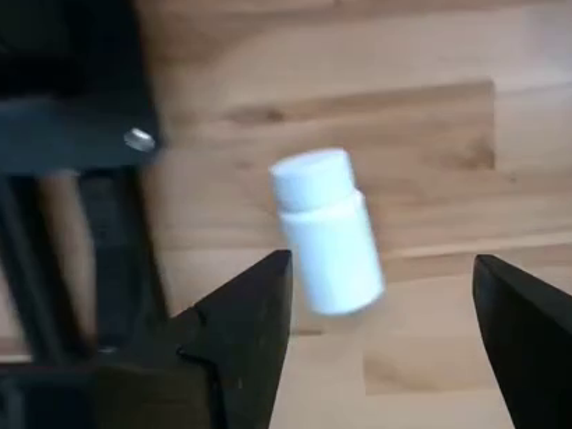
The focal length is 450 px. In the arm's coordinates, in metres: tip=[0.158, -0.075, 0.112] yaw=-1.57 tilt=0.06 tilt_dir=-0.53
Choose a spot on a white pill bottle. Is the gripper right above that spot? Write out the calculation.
White pill bottle: pixel (322, 213)
Spot straight below the gripper: (359, 161)
Gap right in the image: about -0.018 m
Gap up in the image: about -0.016 m
Image right, in the arm's axes = (cos(yaw), sin(yaw)) = (cos(-1.57), sin(-1.57)) = (0.001, -1.000)
Image up, in the arm's axes = (-sin(yaw), cos(yaw)) = (1.000, 0.001)
Move = gap right * image right + gap up * image up = -0.018 * (0.001, -1.000) + (-0.016) * (1.000, 0.001) = (-0.016, 0.018) m
Target = tip + move = (0.158, -0.075) + (-0.016, 0.018) = (0.142, -0.057) m
Distance to move = sqrt((-0.016)^2 + 0.018^2) = 0.024 m
Lined up (within 0.02 m)? 0.024 >= 0.02, so no
